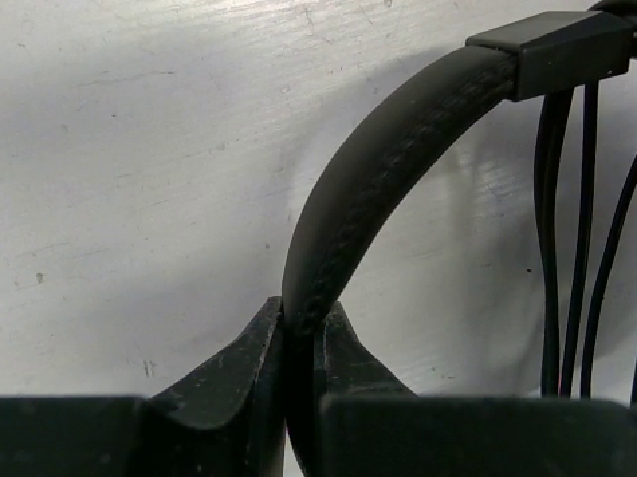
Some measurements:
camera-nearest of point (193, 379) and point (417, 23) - point (193, 379)
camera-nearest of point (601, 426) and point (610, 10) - point (601, 426)
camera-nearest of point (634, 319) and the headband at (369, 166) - the headband at (369, 166)
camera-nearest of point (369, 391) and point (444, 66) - point (369, 391)
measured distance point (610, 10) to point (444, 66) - 3.6 cm
